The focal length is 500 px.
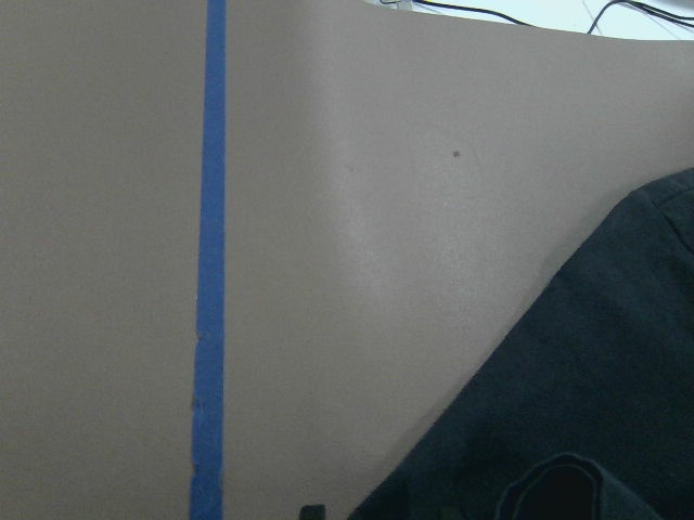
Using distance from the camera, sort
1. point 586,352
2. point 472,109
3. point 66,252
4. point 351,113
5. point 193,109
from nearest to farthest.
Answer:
point 66,252
point 586,352
point 193,109
point 351,113
point 472,109

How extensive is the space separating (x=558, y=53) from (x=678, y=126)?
0.087 m

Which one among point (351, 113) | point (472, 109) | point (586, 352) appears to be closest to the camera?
point (586, 352)

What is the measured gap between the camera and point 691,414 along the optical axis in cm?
20.4

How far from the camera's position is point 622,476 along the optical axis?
18.7 centimetres

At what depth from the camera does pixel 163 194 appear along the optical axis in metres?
0.211

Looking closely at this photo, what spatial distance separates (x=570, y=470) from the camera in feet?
0.518

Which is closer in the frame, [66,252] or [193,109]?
[66,252]

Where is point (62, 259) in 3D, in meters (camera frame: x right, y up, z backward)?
(-0.106, 0.001, -0.188)

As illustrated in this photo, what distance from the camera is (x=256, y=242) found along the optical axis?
0.209m

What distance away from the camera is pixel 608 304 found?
0.225 metres

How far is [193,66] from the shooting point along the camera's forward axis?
251 millimetres

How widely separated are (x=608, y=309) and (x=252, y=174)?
6.68 inches

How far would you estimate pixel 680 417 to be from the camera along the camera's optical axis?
203mm

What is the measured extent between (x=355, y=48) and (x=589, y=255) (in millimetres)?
167

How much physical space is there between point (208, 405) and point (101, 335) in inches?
1.80

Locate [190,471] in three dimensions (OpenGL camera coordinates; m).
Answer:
(-0.050, -0.067, -0.161)

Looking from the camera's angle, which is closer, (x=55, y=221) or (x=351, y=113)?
(x=55, y=221)

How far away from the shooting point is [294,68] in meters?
0.265

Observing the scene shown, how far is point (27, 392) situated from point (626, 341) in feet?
0.756

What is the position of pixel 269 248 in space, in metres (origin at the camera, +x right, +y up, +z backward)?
(-0.032, 0.006, -0.209)

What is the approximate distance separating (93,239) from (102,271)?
0.048 ft
